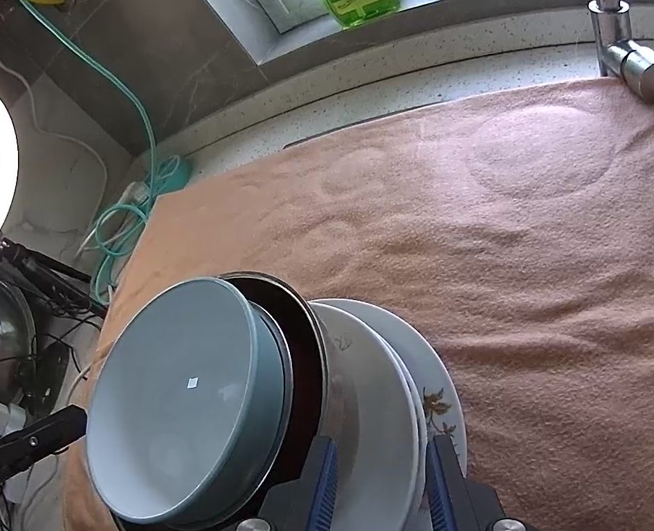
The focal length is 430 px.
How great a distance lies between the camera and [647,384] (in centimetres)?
16.4

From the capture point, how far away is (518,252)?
0.25 metres

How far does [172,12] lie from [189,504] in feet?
2.01

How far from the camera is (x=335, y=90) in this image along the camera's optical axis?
57.1 centimetres

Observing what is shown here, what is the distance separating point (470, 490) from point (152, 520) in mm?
115

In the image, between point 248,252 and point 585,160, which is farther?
point 248,252

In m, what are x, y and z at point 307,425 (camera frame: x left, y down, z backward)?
(0.008, 0.058, -0.148)

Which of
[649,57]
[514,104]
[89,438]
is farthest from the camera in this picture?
[514,104]

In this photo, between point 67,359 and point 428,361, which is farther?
point 67,359

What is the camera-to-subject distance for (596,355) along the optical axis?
0.622ft

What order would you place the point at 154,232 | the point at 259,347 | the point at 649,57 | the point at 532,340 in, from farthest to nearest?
1. the point at 154,232
2. the point at 649,57
3. the point at 532,340
4. the point at 259,347

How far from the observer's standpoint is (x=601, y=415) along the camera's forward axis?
0.556 ft

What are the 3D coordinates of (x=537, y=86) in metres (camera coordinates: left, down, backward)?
(-0.179, -0.169, -0.327)

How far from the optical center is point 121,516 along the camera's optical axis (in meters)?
0.13

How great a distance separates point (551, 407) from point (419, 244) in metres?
0.14

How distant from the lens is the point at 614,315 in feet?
0.64

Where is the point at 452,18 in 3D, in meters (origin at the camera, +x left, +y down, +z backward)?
(-0.140, -0.312, -0.449)

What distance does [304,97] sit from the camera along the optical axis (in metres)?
0.59

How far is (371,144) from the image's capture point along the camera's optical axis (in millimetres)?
399

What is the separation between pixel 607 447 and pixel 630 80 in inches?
11.30

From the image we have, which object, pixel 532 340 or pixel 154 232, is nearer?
pixel 532 340

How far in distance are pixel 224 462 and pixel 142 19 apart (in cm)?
63.6

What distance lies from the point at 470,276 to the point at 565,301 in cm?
6.2
